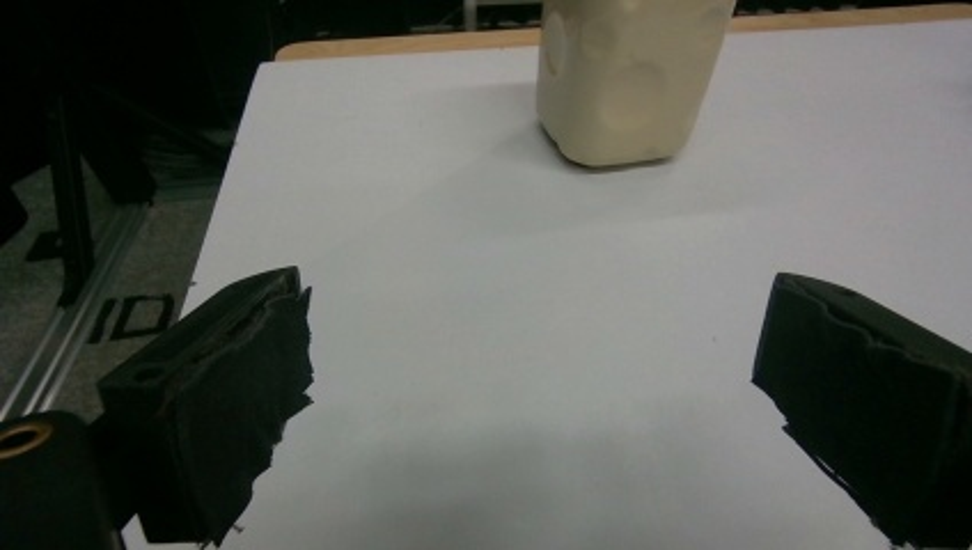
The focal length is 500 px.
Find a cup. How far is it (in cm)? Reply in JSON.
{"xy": [629, 79], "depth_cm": 24.7}
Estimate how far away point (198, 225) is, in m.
1.192
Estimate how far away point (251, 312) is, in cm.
7.7
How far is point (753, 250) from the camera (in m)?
0.244
